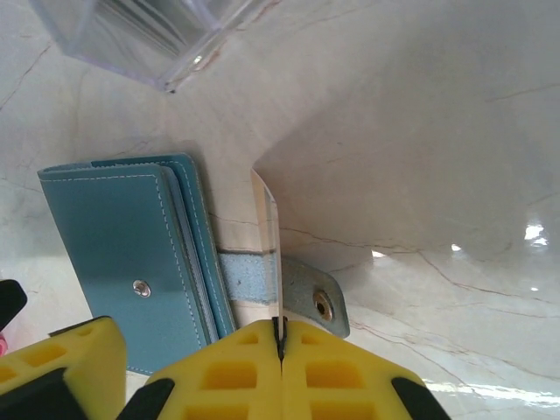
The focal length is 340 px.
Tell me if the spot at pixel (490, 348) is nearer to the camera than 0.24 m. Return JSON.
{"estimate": true}
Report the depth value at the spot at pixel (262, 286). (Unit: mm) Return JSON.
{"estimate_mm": 136}
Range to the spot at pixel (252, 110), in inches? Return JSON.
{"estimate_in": 4.4}
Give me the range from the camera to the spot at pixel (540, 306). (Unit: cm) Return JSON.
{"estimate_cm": 9.7}
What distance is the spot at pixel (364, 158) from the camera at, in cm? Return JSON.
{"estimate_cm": 10.3}
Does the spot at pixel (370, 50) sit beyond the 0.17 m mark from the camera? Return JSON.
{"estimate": false}
